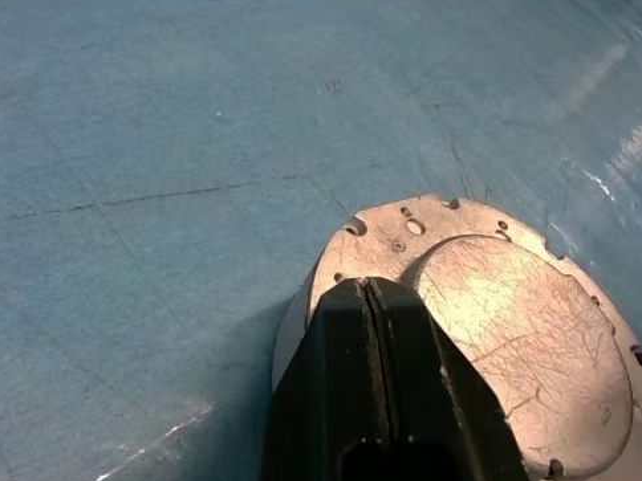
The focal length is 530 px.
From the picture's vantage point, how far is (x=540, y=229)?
245 millimetres

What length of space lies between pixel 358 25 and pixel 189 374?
23.0cm

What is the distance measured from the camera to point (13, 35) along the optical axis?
0.185 meters

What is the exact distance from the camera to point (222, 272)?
0.161m

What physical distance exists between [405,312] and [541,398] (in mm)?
46

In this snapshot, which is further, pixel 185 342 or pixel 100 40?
pixel 100 40

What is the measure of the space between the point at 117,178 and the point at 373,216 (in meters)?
0.088

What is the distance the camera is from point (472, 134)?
0.899ft

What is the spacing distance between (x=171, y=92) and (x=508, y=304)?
5.80 inches

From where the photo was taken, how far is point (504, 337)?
112mm

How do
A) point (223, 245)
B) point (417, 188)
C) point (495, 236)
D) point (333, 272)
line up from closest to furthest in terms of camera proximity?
point (333, 272) → point (495, 236) → point (223, 245) → point (417, 188)

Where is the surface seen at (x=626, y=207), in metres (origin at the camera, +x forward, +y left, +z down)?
(0.296, -0.173, -0.019)

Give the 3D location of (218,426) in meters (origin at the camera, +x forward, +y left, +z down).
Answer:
(0.135, 0.026, 0.048)

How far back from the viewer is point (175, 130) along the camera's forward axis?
188 mm

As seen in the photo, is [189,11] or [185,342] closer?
[185,342]

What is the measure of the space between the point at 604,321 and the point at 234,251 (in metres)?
0.105

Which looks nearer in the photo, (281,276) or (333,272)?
(333,272)

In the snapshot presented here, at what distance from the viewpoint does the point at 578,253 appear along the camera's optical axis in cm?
24.8

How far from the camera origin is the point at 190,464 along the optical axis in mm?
127

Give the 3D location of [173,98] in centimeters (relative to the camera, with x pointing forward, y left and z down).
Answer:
(19.8, 5.6, -5.4)

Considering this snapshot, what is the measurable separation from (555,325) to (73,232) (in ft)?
0.423

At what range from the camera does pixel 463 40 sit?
0.342 meters

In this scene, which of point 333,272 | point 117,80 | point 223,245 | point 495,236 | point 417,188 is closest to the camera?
point 333,272
